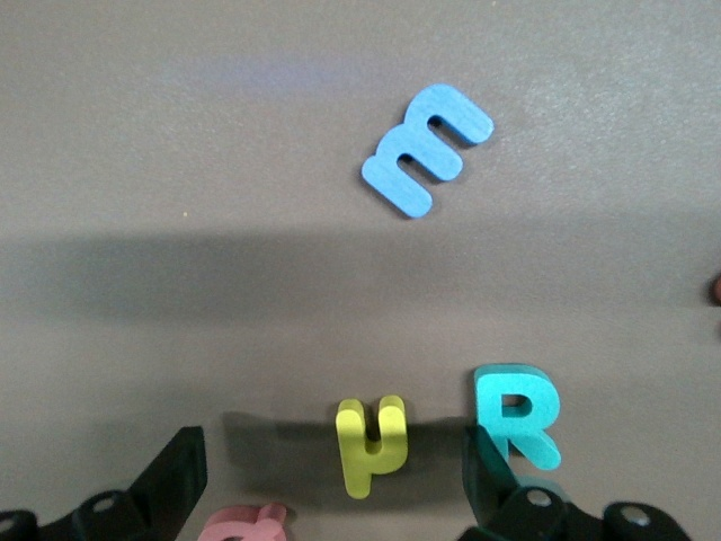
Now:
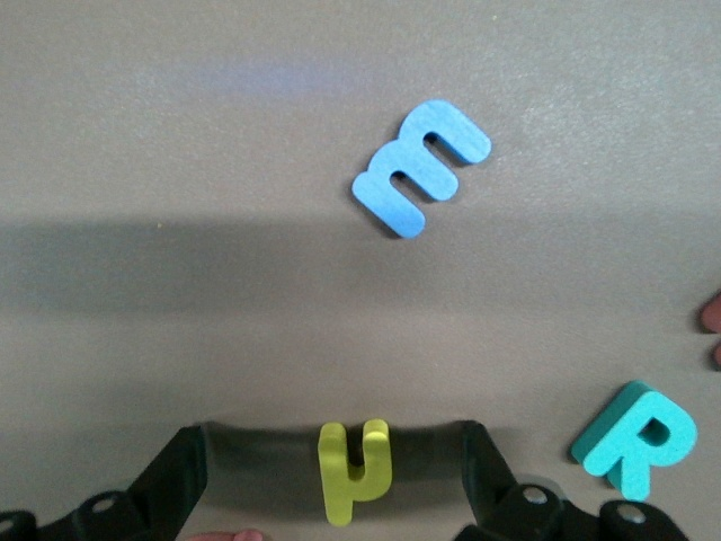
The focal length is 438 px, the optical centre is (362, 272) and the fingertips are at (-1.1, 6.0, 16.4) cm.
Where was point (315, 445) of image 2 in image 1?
[334, 421]
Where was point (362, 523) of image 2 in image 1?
[375, 515]
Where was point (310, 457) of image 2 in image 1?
[329, 433]
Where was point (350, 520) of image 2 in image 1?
[368, 493]
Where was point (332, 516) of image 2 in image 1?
[351, 489]
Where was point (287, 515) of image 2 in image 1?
[308, 490]
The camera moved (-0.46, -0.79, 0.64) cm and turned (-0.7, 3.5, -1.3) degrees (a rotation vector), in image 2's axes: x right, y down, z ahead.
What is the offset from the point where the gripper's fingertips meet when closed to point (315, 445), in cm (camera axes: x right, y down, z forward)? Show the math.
Match in image 1: (334, 421)
Lens distortion: small
Without the rotation = (334, 421) rotated by (0.7, -3.5, 1.3) degrees = (304, 415)
Shift in y = 415 − 445 = -30 px
Pixels from centre = 415 − 272 = 143 px
Depth = (focal length × move down − pixels from centre × move ahead) ÷ shift = (438 × (-0.79) − 143 × 0.64) ÷ (-30) = (-346.02 − 91.52) ÷ (-30) = -437.54 ÷ (-30) = 14.6 cm
Right of the camera = (x − centre x) × depth ÷ focal length = (315 − 362) × 14.6 ÷ 438 = -1.6 cm
Down from the camera = (y − centre y) × depth ÷ focal length = (445 − 272) × 14.6 ÷ 438 = 5.8 cm
From the fingertips = (right, down, depth) − fingertips = (-1.6, 5.8, 14.6) − (-1.1, 6.0, 16.4) = (-0.5, -0.2, -1.8) cm
Between the fingers? yes
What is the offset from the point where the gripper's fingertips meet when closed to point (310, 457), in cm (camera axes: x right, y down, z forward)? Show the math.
Match in image 1: (329, 433)
Lens distortion: small
Without the rotation = (329, 433) rotated by (0.7, -3.5, 1.3) degrees = (299, 427)
Shift in y = 427 − 457 = -30 px
Pixels from centre = 427 − 272 = 155 px
Depth = (focal length × move down − pixels from centre × move ahead) ÷ shift = (438 × (-0.79) − 155 × 0.64) ÷ (-30) = (-346.02 − 99.2) ÷ (-30) = -445.22 ÷ (-30) = 14.8 cm
Right of the camera = (x − centre x) × depth ÷ focal length = (310 − 362) × 14.8 ÷ 438 = -1.8 cm
Down from the camera = (y − centre y) × depth ÷ focal length = (457 − 272) × 14.8 ÷ 438 = 6.3 cm
From the fingertips = (right, down, depth) − fingertips = (-1.8, 6.3, 14.8) − (-1.1, 6.0, 16.4) = (-0.7, 0.3, -1.6) cm
Between the fingers? yes
